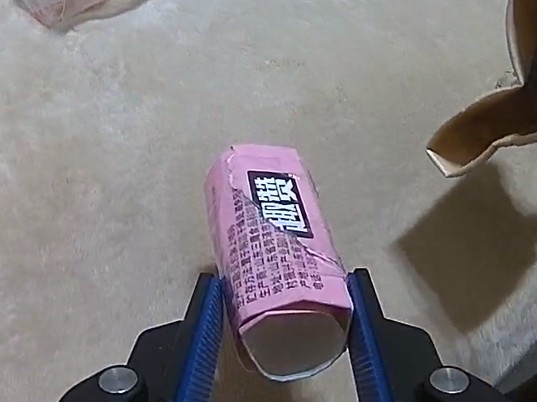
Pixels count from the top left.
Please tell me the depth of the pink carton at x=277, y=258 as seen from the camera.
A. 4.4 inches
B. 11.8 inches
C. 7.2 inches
A
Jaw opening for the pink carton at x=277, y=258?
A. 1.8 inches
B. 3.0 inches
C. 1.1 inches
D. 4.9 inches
C
